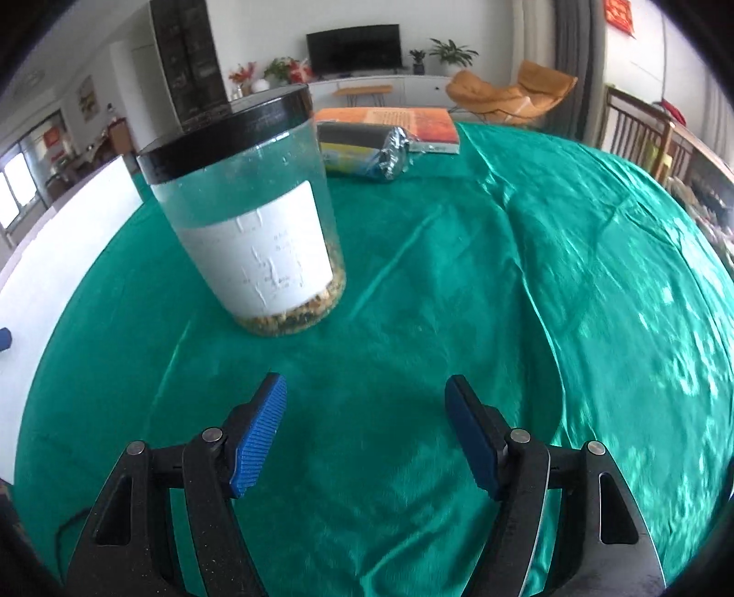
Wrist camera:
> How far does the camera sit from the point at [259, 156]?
0.082 m
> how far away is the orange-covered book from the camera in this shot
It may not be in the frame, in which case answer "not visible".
0.298 m
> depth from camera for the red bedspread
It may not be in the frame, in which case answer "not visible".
not visible
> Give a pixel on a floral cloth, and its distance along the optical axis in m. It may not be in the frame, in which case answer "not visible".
not visible
